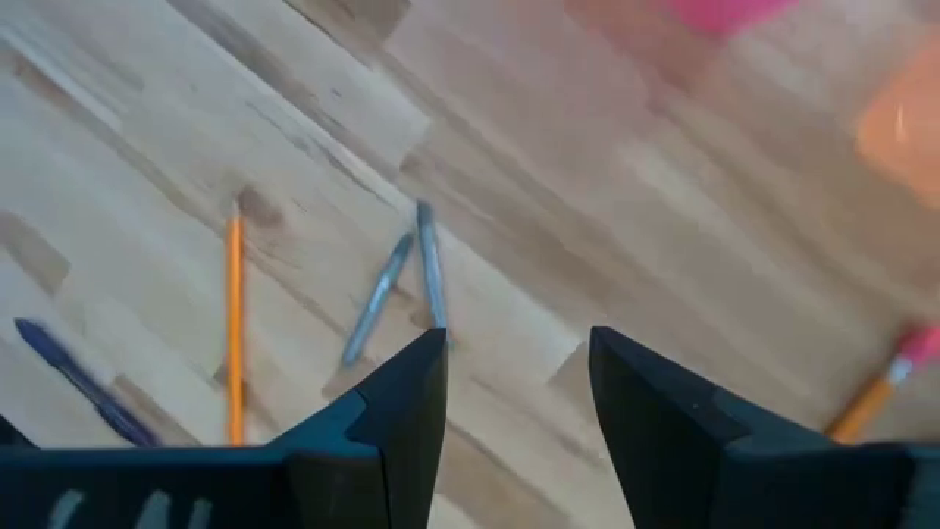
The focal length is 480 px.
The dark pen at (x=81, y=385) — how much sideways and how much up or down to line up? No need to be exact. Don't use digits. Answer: Left twenty-nine centimetres; down fourteen centimetres
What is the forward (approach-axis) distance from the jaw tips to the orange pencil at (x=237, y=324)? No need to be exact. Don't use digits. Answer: Seventeen centimetres
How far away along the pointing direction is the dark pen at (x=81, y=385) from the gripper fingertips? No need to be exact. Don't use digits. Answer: Eighteen centimetres
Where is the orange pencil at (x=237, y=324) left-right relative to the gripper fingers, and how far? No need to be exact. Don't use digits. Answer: Left sixteen centimetres
